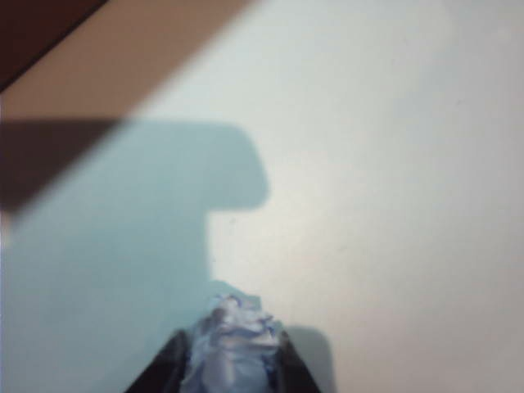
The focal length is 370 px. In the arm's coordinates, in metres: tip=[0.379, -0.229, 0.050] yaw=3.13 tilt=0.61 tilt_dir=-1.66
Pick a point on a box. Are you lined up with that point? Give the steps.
Box: at (49, 74)
Spot straight below the gripper: (232, 344)
Offset right in the picture ≈ -0.054 m
Offset up in the picture ≈ 0.072 m
Picture right, in the arm's axes = (cos(yaw), sin(yaw)) = (cos(3.13), sin(3.13)) = (-1.000, 0.012)
Picture up, in the arm's axes = (-sin(yaw), cos(yaw)) = (-0.012, -1.000)
Move = offset right * picture right + offset up * picture up = -0.054 * (-1.000, 0.012) + 0.072 * (-0.012, -1.000) = (0.053, -0.073) m
New position = tip + move = (0.379, -0.229) + (0.053, -0.073) = (0.432, -0.302) m
Length of the move = sqrt(0.053^2 + (-0.073)^2) = 0.090 m
Lined up (within 0.02 m)? 0.090 >= 0.02, so no
